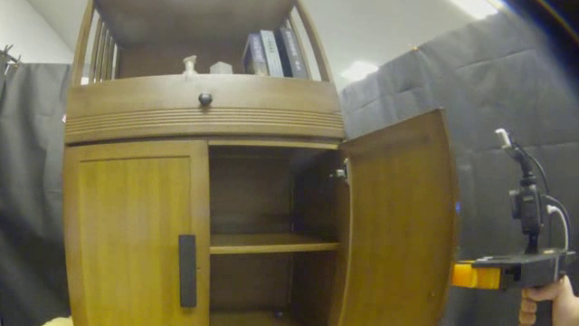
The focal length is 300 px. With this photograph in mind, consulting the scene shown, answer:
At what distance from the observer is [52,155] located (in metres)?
0.616

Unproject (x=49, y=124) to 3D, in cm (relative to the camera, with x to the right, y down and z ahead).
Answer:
(-67.5, -17.8, 63.9)

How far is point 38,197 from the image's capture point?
1.803 feet

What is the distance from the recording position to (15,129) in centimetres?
56.3

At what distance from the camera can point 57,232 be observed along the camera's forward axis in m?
0.550

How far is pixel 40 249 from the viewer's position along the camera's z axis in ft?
1.677

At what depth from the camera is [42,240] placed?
52.0cm

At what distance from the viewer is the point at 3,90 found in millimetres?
579

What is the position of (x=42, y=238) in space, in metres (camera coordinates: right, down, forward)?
(-0.632, 0.200, 0.521)

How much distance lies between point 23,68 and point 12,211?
580 mm

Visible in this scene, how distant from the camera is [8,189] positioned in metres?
0.498
